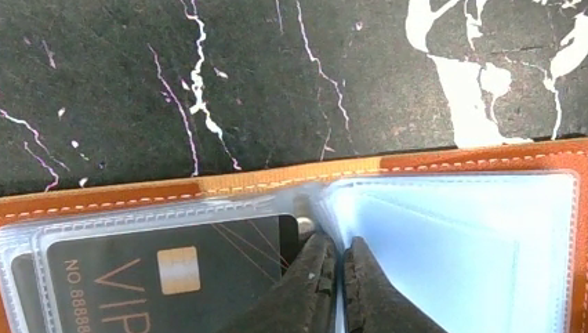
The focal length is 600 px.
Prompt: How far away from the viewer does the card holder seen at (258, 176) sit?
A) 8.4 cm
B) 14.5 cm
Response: B

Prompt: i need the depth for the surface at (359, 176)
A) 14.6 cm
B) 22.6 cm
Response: A

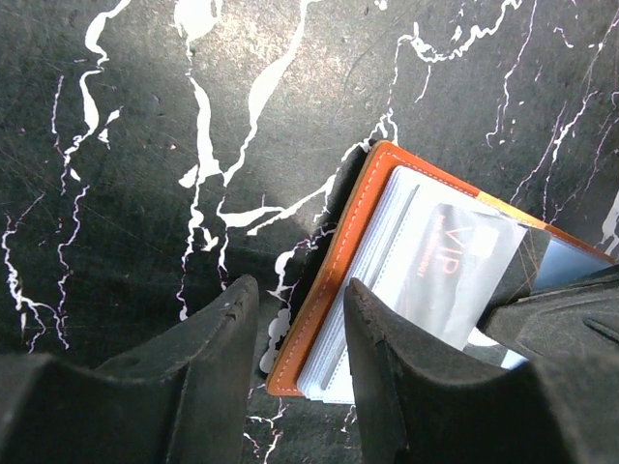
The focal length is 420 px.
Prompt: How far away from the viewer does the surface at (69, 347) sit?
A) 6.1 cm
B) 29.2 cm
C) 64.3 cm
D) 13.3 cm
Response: D

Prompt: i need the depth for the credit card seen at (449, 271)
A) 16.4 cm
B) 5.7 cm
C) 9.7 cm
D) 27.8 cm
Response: A

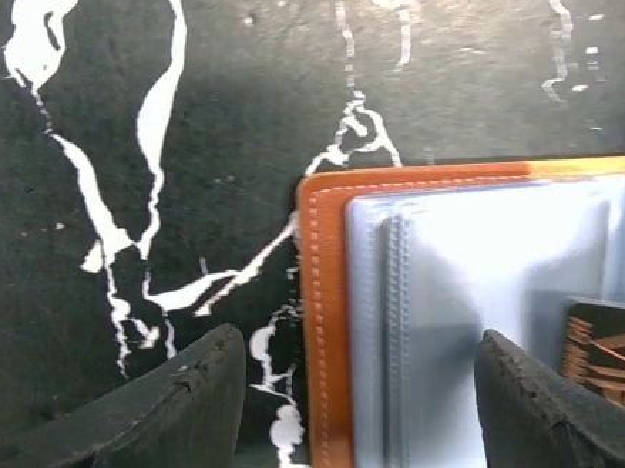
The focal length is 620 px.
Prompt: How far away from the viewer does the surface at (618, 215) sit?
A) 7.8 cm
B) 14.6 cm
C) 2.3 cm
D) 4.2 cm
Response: B

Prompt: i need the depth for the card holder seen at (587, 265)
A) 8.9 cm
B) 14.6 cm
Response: B

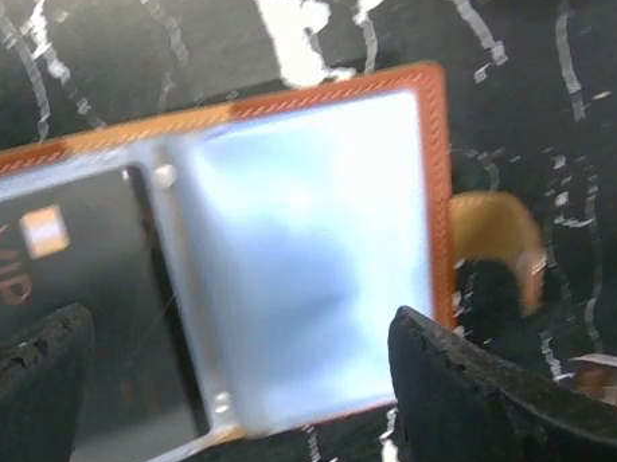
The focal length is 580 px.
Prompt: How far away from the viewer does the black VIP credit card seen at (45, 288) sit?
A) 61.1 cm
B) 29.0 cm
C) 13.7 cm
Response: C

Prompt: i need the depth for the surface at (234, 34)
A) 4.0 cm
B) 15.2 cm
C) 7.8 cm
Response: B

